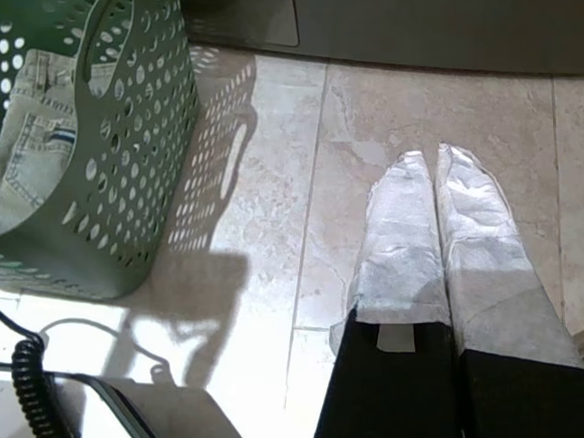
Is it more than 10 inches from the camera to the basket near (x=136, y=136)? yep
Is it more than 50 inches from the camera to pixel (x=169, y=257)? nope
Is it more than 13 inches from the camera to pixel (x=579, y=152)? yep
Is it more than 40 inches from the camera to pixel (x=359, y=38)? nope
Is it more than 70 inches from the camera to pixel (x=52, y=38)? nope
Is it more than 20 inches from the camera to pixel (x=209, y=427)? yep
